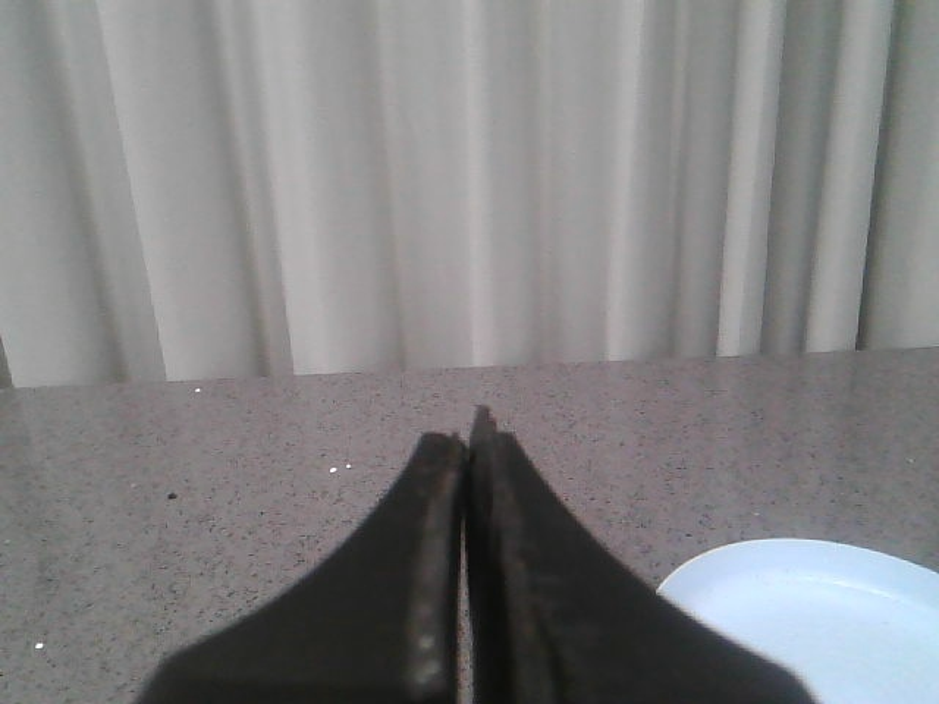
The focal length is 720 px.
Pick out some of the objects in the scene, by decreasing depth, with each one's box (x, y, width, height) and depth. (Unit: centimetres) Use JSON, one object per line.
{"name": "white curtain", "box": [0, 0, 939, 386], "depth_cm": 66.5}
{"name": "white plate", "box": [659, 538, 280, 166], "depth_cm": 37.1}

